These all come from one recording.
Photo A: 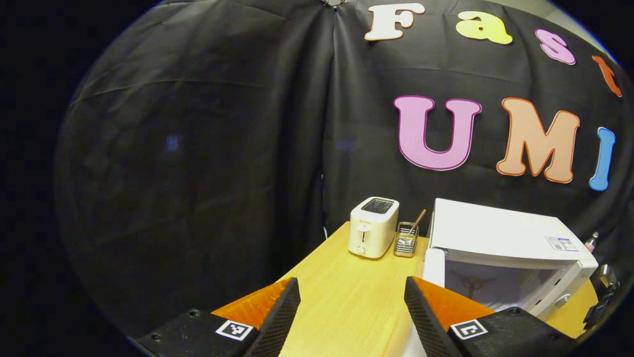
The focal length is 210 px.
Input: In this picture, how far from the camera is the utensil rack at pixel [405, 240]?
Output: 57.1 cm
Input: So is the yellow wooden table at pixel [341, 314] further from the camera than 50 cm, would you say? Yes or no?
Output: No
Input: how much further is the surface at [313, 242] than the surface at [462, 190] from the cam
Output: 31.9 cm
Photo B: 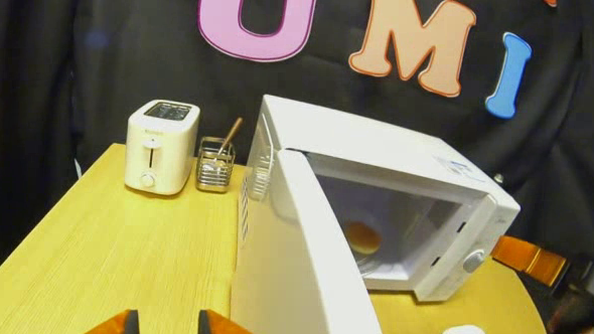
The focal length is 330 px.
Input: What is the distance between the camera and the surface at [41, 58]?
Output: 49.9 cm
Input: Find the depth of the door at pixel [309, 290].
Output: 16.8 cm
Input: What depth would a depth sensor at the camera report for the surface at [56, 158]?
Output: 65.4 cm
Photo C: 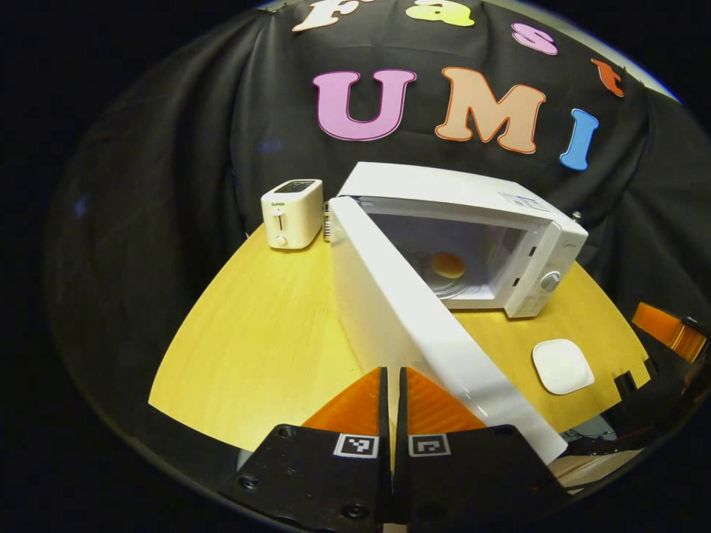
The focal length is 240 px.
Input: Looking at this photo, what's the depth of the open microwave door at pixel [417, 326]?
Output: 13.0 cm
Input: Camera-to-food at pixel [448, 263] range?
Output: 45.2 cm
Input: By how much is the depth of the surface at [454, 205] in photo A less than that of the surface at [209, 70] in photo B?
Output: 33.6 cm
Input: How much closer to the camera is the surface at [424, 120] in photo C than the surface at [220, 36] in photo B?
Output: 15.9 cm
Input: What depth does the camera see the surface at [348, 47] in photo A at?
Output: 73.2 cm
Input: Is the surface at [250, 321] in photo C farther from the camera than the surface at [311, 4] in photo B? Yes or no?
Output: No
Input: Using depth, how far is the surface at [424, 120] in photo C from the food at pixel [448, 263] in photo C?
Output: 47.9 cm
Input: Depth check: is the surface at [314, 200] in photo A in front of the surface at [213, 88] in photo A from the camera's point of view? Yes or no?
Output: No
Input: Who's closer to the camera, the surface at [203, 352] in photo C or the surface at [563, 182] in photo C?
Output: The surface at [203, 352] in photo C
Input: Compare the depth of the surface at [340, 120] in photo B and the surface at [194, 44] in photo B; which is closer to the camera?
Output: The surface at [340, 120] in photo B
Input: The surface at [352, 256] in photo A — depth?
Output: 58.1 cm
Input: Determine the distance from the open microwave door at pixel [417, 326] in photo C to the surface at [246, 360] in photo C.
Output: 32.1 cm
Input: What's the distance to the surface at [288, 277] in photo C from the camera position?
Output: 50.9 cm
